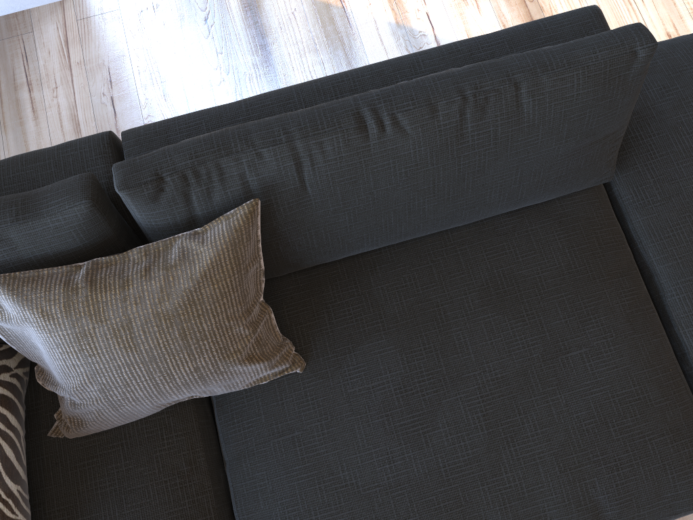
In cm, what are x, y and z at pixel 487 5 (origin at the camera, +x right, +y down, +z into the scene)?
(44, -82, 186)

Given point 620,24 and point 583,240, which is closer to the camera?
point 583,240

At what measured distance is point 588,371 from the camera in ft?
3.87

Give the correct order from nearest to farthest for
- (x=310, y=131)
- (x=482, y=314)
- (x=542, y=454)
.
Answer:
(x=310, y=131)
(x=542, y=454)
(x=482, y=314)

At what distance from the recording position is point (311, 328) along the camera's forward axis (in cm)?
123

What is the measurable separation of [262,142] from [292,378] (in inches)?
18.7

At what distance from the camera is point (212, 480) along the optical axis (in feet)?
3.91

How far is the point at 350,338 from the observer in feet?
4.00

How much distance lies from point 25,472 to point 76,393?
198 millimetres

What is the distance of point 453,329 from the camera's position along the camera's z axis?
1212mm

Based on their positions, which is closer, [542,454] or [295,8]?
[542,454]

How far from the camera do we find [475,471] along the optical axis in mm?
1133

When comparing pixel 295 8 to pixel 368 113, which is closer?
pixel 368 113

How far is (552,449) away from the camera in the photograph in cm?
114

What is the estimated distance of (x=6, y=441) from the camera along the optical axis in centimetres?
107

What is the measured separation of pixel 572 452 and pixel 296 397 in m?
0.54

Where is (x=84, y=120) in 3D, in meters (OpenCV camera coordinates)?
(-0.79, -0.45, 1.80)

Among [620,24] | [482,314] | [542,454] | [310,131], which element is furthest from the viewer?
[620,24]

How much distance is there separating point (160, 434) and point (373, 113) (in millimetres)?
742

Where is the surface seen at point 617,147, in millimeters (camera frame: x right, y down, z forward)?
(546, -246, 1210)

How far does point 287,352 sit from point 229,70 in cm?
103

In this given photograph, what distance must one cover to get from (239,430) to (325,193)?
0.50 metres

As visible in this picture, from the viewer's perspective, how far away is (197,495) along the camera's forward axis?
1167 millimetres
